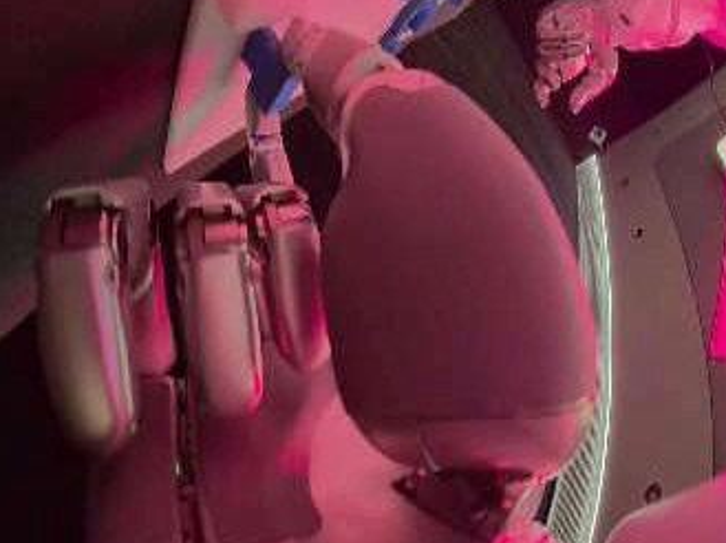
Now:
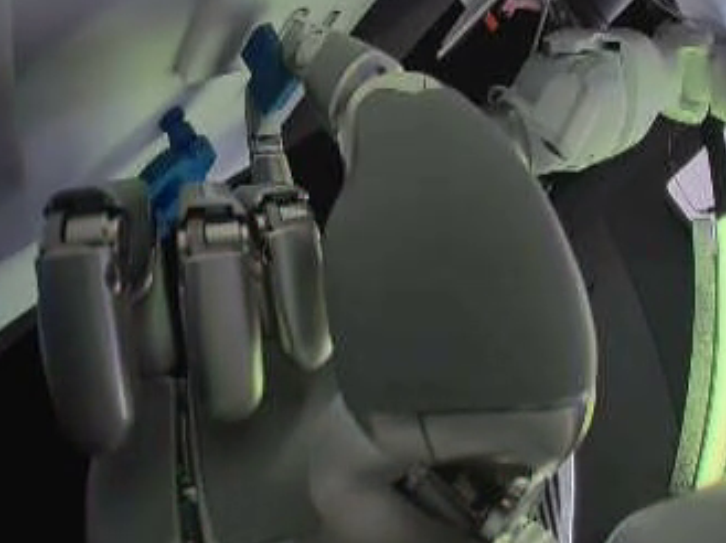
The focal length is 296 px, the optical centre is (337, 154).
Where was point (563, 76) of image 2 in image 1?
out of view
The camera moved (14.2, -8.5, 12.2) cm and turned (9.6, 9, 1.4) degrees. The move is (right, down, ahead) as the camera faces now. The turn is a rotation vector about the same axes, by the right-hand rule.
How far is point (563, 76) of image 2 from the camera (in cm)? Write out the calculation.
In image 1: out of view, so can't triangulate
Depth by eye ~ 19.1 cm
